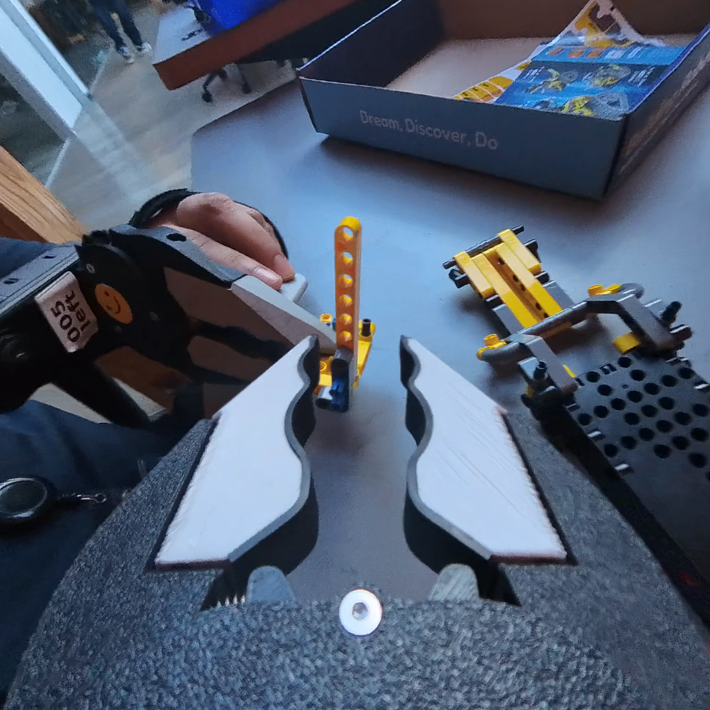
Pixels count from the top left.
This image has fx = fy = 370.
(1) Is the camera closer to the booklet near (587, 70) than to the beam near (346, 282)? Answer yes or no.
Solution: No
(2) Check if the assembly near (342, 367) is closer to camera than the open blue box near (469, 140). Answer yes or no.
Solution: Yes
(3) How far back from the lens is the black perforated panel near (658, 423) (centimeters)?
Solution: Approximately 15.1 cm.
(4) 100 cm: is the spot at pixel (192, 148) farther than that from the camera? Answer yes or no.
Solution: No
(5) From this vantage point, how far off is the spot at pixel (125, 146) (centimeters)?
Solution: Its depth is about 291.5 cm.
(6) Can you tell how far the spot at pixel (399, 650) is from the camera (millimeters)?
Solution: I'd estimate 45 mm.
